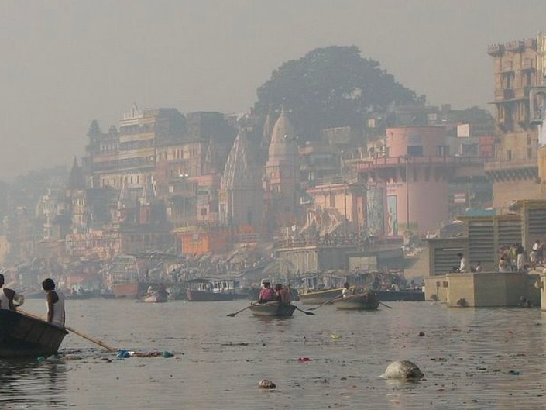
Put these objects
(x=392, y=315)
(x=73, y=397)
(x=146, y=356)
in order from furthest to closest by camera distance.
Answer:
(x=392, y=315) → (x=146, y=356) → (x=73, y=397)

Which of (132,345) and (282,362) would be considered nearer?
(282,362)

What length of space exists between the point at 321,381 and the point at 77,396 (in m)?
3.64

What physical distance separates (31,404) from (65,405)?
553mm

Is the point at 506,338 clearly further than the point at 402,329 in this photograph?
No

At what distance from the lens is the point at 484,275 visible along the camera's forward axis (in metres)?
70.8

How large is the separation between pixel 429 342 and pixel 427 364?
1016 cm

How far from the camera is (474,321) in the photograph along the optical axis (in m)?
52.9

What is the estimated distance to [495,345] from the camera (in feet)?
117

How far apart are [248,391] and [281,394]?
883 millimetres

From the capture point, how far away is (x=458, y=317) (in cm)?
5842

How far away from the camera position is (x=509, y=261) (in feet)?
260

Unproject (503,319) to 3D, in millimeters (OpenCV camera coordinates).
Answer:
(6447, 3201, 52298)

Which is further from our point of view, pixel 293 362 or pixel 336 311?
pixel 336 311

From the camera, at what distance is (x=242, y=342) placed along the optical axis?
42.4 m

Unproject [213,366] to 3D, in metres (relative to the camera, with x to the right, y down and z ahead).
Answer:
(-0.98, 2.66, 30.71)

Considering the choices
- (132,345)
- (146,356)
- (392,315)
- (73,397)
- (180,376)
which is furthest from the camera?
(392,315)

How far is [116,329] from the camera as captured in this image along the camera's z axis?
62.1 metres

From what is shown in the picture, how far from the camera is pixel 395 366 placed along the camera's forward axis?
2527cm

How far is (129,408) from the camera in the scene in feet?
70.7

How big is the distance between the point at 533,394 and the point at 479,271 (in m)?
58.0

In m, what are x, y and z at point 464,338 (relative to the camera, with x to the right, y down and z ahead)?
(4.11, 2.86, 40.25)

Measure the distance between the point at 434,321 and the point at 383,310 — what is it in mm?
21593
